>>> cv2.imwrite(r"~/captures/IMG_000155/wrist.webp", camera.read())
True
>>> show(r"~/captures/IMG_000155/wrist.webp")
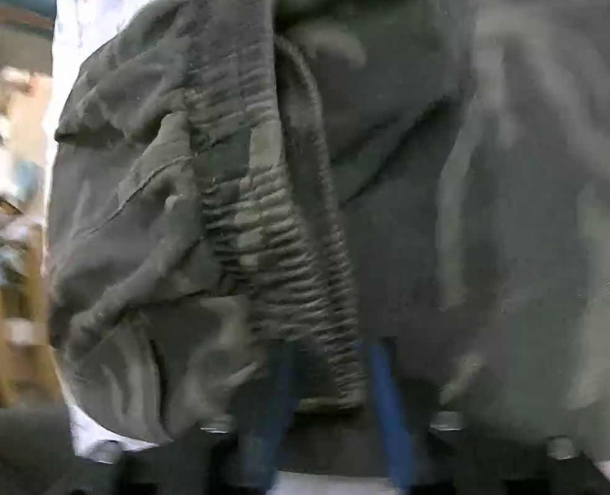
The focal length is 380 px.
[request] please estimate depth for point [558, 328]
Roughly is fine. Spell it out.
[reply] One hundred eleven millimetres.
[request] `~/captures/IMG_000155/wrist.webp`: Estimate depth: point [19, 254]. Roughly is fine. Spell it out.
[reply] One thousand two hundred seventy-nine millimetres.
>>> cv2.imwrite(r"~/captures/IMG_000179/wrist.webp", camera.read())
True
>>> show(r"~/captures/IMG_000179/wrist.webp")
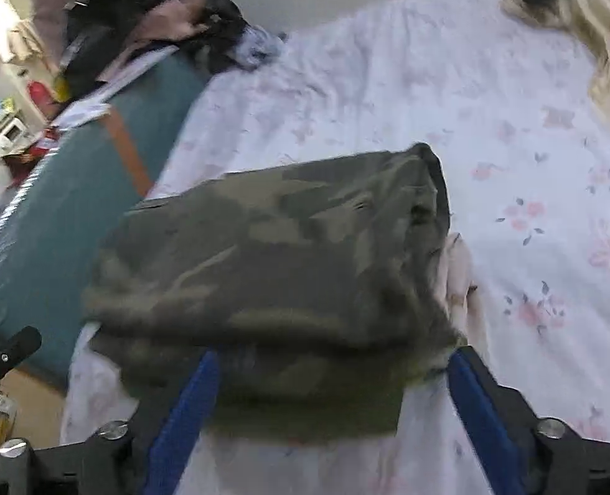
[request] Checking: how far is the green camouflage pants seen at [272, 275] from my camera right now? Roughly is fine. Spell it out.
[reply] Two hundred forty-three millimetres.
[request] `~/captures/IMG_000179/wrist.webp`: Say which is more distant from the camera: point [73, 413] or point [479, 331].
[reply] Point [73, 413].
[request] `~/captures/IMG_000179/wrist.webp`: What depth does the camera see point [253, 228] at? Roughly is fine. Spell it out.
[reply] Two hundred seventy-nine millimetres.
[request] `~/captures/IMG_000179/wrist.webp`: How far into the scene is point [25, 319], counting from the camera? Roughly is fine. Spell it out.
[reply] Four hundred five millimetres.
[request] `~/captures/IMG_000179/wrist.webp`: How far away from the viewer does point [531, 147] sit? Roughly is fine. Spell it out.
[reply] Three hundred ninety-three millimetres.
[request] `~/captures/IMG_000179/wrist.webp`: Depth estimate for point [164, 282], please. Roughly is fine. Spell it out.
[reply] Two hundred seventy-six millimetres.
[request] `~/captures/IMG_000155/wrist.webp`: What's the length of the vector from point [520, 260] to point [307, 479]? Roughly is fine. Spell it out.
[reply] One hundred forty-nine millimetres.
